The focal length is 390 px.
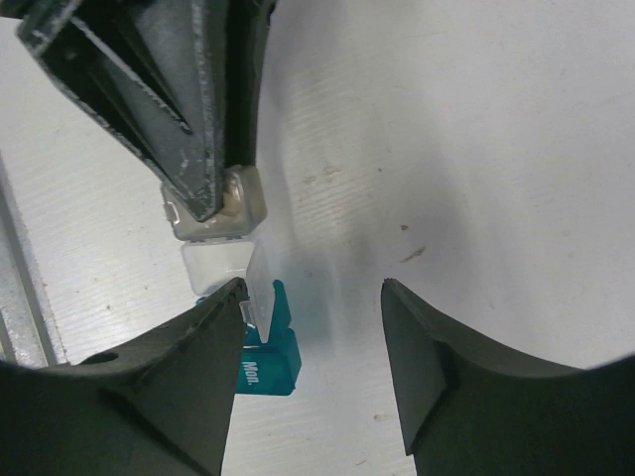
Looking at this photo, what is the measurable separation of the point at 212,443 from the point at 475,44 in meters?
0.225

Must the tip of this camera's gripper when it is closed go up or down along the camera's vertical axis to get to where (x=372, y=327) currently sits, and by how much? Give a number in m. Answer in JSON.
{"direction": "down", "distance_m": 0.033}

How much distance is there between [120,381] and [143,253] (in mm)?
203

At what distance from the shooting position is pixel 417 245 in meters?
0.219

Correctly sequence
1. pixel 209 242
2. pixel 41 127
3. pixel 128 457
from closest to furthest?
pixel 128 457 → pixel 209 242 → pixel 41 127

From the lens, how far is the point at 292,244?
228 millimetres

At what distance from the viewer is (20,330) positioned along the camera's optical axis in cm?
25.6

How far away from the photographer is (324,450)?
0.231 metres

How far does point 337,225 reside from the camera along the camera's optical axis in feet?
0.734

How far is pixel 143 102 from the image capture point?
0.139 m

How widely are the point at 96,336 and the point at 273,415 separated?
124mm

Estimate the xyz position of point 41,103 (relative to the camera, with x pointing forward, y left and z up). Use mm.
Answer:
(244, 177, 88)

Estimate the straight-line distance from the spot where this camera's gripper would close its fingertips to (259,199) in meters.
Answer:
0.048

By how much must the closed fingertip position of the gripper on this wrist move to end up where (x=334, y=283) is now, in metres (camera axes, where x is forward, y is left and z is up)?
(0.076, -0.011, -0.007)

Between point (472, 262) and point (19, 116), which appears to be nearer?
point (472, 262)

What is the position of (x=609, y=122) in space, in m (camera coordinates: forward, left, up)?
(0.203, -0.154, 0.063)

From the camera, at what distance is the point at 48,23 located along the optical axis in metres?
0.121

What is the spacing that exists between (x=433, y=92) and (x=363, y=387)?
173mm

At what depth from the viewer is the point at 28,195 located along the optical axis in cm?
24.8

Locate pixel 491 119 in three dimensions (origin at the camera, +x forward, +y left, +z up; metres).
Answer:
(0.210, -0.095, 0.067)

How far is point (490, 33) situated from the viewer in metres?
0.208

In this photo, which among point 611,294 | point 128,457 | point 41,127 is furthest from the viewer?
point 41,127

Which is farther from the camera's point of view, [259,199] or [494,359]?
[259,199]

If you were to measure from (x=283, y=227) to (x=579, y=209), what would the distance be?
0.537 ft

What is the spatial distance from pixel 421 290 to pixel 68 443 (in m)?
0.193

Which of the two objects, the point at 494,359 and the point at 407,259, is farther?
the point at 407,259

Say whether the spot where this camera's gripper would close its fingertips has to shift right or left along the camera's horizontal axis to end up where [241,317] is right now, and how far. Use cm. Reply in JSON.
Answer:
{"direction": "left", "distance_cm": 2.5}
